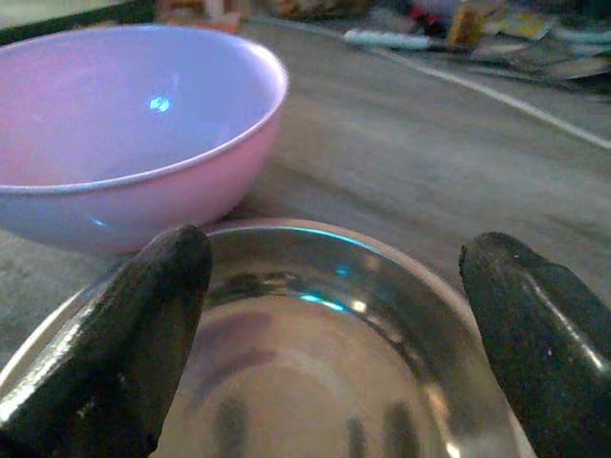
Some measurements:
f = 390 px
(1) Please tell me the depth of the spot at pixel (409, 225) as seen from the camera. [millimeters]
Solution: I'd estimate 183 millimeters.
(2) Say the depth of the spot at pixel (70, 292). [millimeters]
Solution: Approximately 150 millimeters.
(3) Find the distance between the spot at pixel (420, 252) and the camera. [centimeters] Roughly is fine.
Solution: Depth: 17 centimeters.
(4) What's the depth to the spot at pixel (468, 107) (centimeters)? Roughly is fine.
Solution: 27 centimeters or so.
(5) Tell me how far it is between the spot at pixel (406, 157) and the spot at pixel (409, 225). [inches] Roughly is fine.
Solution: That's roughly 2 inches.
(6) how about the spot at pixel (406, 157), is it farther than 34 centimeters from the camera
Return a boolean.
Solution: false
